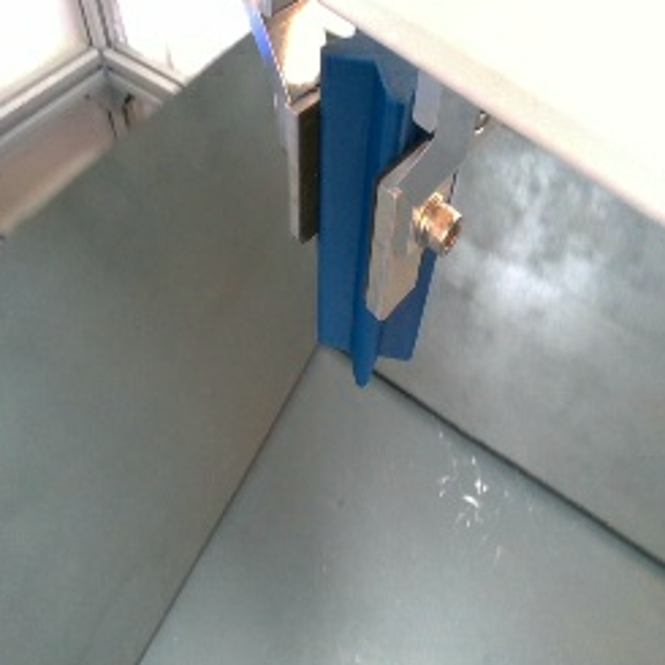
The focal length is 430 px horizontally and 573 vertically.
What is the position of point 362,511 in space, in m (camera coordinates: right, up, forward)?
(0.025, -0.113, 0.355)

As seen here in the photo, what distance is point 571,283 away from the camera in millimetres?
363

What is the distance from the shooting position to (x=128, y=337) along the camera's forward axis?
0.948 ft

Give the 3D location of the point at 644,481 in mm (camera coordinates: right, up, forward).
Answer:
(257, -92, 352)

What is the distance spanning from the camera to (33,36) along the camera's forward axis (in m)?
0.602

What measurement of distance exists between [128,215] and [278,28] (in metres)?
0.213

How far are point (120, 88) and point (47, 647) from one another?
0.640 m

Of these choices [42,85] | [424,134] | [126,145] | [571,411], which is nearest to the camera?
[424,134]

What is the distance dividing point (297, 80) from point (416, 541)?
29.9cm

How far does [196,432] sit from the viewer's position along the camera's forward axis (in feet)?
1.061

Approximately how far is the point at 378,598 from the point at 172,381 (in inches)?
7.86

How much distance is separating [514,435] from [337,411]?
158 mm

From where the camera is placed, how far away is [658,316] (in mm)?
347

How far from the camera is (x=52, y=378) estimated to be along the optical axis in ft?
0.837

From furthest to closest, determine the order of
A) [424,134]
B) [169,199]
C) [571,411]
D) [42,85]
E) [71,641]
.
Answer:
[42,85] > [571,411] > [169,199] > [71,641] > [424,134]

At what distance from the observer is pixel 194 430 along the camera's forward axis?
32.2 cm

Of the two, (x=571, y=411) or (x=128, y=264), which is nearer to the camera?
(x=128, y=264)

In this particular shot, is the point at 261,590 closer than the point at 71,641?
No

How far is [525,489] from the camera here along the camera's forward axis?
14.89 inches

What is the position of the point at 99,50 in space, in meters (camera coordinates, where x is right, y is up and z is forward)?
(-0.370, 0.336, 0.663)

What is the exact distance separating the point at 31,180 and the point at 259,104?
45.1 cm

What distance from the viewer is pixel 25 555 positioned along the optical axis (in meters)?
0.241

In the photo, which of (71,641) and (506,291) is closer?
(71,641)
